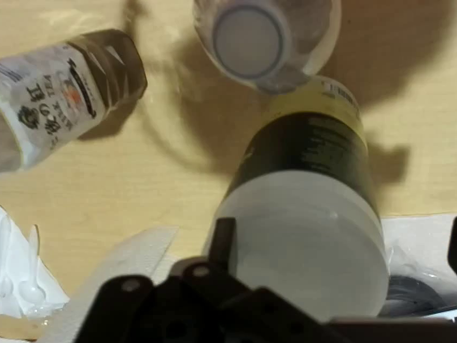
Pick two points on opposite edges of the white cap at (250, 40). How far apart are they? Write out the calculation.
Real size ≈ 2.7 cm
Edges: (212, 44), (290, 36)
Size in pixels = sqrt((290 - 212)^2 + (44 - 36)^2) = 78 px
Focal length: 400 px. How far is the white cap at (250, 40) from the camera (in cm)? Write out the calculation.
Depth = focal length * real size / size in pixels = 400 * 2.7 / 78 = 13.8 cm
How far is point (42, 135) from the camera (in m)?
0.226
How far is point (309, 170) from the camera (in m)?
0.168
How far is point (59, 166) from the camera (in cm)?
41.7
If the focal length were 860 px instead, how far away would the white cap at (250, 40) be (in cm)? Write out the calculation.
Depth = focal length * real size / size in pixels = 860 * 2.7 / 78 = 29.8 cm
